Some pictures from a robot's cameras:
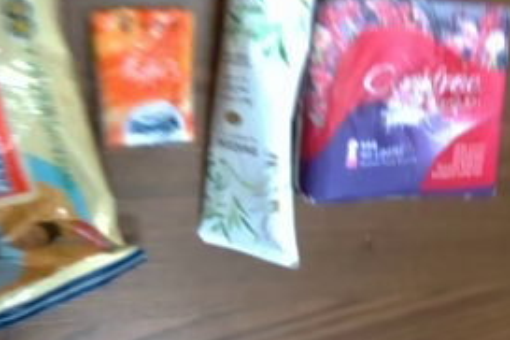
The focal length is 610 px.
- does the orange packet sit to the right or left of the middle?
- left
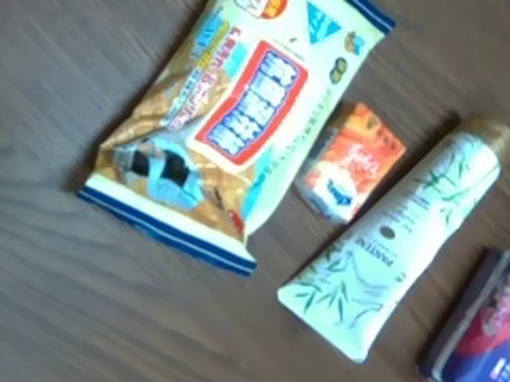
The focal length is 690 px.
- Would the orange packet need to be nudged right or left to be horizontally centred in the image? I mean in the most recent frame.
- left
